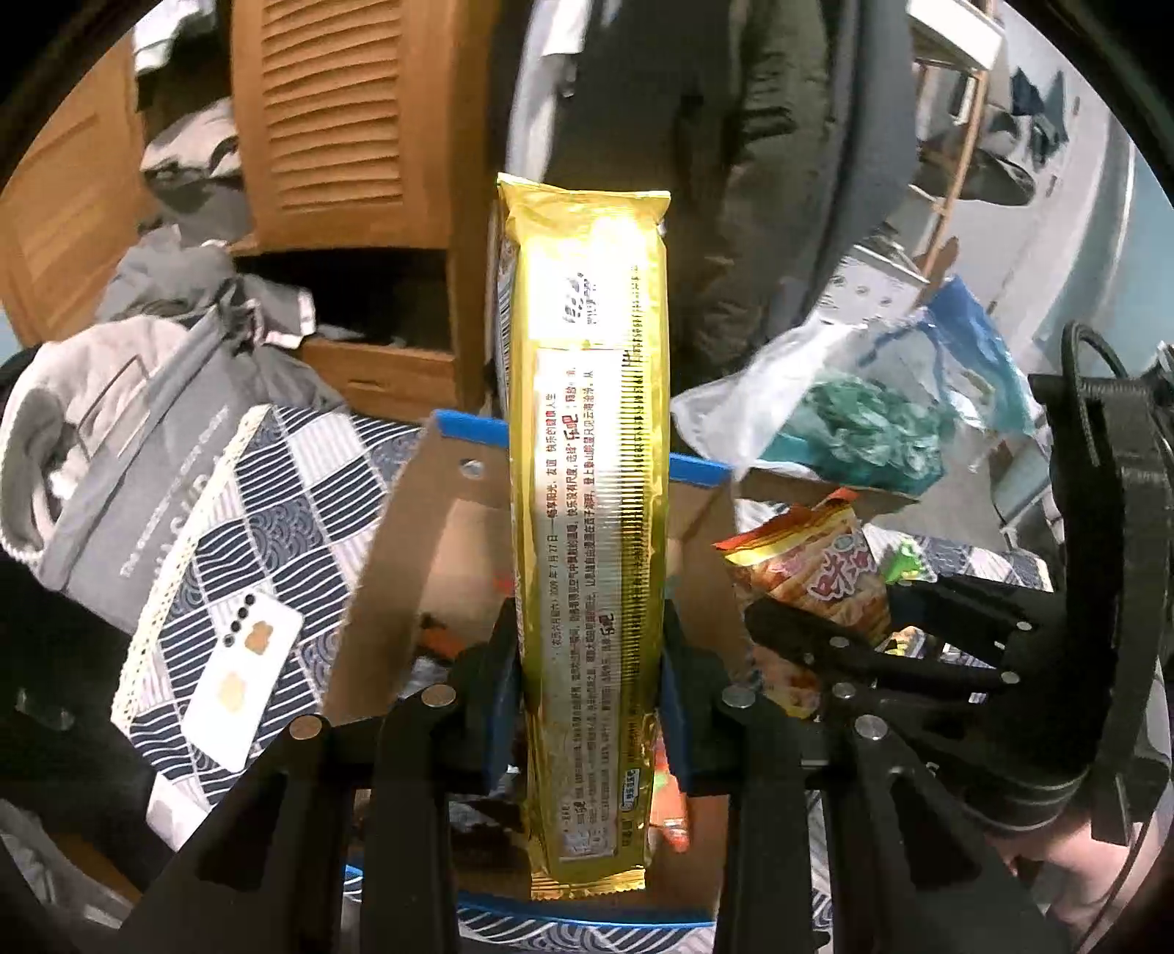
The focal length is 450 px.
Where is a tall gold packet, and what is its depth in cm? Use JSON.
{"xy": [591, 470], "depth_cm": 8.7}
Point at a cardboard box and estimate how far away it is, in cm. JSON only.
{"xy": [412, 558], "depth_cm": 30.9}
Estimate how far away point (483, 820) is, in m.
0.218
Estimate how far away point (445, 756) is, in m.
0.066
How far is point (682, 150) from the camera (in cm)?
39.4
